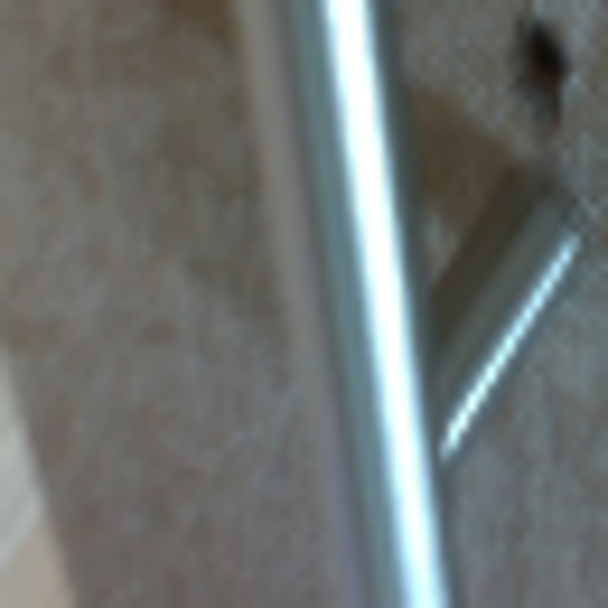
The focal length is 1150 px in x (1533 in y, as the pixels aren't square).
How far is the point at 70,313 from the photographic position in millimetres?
180

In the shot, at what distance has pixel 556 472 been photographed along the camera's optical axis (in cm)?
13.2

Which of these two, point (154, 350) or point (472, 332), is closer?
point (472, 332)

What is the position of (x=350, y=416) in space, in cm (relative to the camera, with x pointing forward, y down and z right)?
(9.0, 0.7, 0.4)

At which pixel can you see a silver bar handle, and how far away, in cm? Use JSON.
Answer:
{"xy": [341, 266], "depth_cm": 8.5}

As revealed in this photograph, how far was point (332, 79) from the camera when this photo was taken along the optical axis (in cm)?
8.0

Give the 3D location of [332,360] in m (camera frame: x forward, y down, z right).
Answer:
(0.088, 0.003, 0.002)

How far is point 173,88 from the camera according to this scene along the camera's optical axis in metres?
0.15

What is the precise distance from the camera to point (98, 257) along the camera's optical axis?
0.17 metres

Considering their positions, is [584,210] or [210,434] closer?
[584,210]

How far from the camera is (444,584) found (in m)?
0.10

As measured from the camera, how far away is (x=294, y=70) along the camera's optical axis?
0.261 ft

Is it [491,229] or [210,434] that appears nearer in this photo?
[491,229]

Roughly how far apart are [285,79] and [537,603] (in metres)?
0.08

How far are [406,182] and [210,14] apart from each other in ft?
0.20

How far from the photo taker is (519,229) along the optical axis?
0.12m

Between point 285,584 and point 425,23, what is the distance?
0.269ft

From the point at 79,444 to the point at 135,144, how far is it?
5.1 cm
